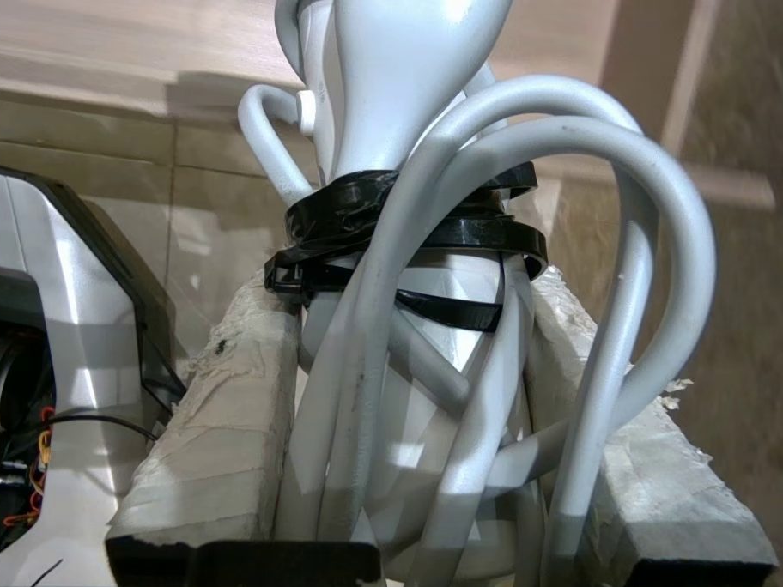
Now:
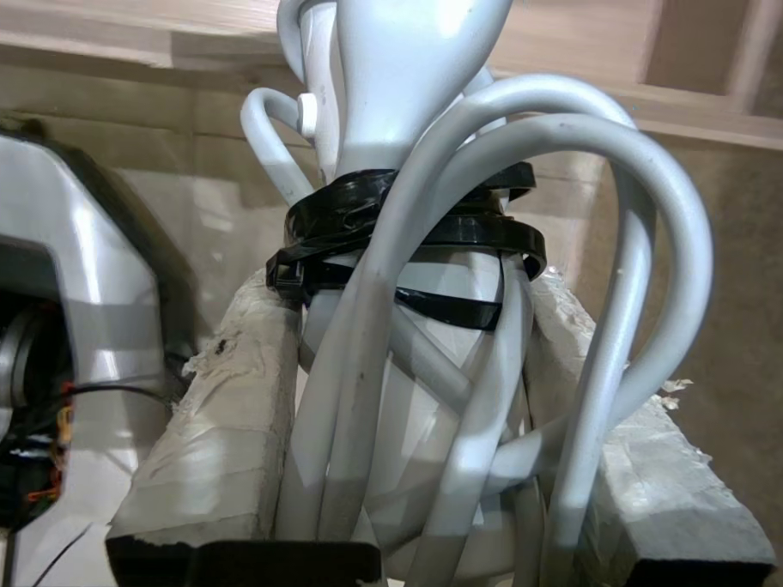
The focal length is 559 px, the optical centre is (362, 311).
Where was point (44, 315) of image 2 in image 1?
[23, 342]
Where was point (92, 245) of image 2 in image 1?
[73, 272]
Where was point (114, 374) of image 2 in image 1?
[93, 401]
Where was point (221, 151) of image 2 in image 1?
[201, 182]
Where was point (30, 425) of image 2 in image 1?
[6, 451]
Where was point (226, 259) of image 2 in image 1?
[203, 285]
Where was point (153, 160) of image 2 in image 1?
[132, 191]
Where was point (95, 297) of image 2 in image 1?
[76, 324]
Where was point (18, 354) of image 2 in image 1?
out of view
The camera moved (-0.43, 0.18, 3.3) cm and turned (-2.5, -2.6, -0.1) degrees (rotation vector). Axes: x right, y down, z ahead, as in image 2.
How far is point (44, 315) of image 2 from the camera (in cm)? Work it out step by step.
In image 1: (23, 342)
Lens distortion: small
Corrected for the turn = (23, 342) rotated by (2.5, 2.6, 0.1) degrees = (57, 317)
Parallax in x = 57 - 44 = 13 px
Pixels from centre = 57 - 362 = -305 px
Depth = (focal length * move right - pixels from centre * move ahead) / parallax = (559 * (-0.43) - (-305) * 3.3) / 13 = (-240.37 - (-1006.5)) / 13 = 766.13 / 13 = 58.9 cm
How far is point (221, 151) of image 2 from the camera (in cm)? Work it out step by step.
In image 1: (201, 182)
Lens distortion: small
Corrected for the turn = (201, 182) rotated by (2.5, 2.6, 0.1) degrees = (227, 157)
Parallax in x = 227 - 221 = 6 px, too small to triangulate
Estimated depth: about 73.1 cm
